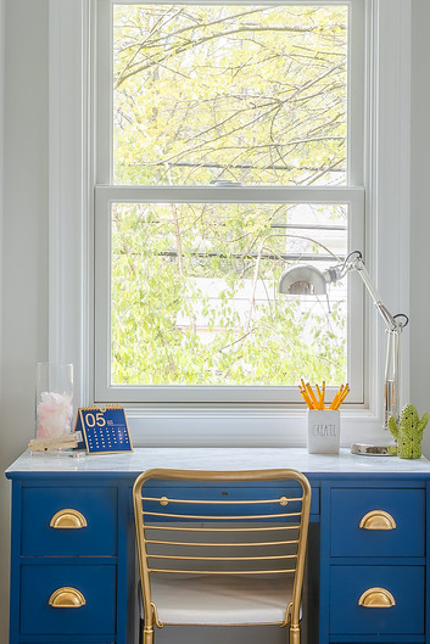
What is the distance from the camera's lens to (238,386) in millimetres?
3173

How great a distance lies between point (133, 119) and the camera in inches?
124

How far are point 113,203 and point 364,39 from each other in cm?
96

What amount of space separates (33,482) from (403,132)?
4.98 feet

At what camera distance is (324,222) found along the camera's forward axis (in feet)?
10.4

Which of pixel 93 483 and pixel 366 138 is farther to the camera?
pixel 366 138

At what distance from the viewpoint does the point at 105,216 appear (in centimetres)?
315

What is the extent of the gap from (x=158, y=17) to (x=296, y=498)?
5.17 ft

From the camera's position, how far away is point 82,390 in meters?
3.11

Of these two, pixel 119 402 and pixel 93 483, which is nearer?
pixel 93 483

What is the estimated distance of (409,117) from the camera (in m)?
3.03

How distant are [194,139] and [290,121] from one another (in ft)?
1.04

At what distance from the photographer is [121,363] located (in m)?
3.20

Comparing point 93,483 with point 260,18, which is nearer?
point 93,483

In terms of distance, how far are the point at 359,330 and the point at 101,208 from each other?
919 millimetres

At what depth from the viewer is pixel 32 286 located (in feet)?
10.0

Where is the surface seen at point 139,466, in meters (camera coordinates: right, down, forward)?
(-0.20, 0.39, 2.70)

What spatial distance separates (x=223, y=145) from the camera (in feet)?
10.3

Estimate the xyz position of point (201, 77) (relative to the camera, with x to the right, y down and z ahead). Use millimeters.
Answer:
(-43, -784, 3132)

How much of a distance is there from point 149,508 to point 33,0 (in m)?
1.58

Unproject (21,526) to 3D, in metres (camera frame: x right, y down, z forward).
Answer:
(-0.51, 0.54, 2.64)
